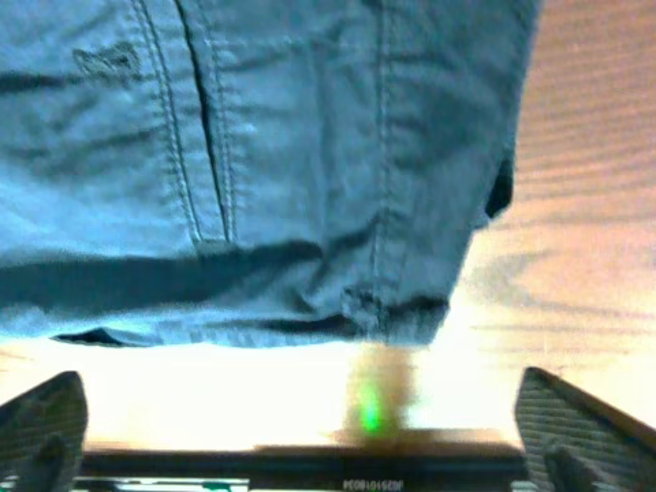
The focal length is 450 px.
To center the cloth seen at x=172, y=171 on the gripper's axis, what sideways and vertical motion is required? Round it.
5 centimetres left, 2 centimetres up
From the fingertips, how far forward (along the gripper axis) is the cloth? Round it.
10 centimetres
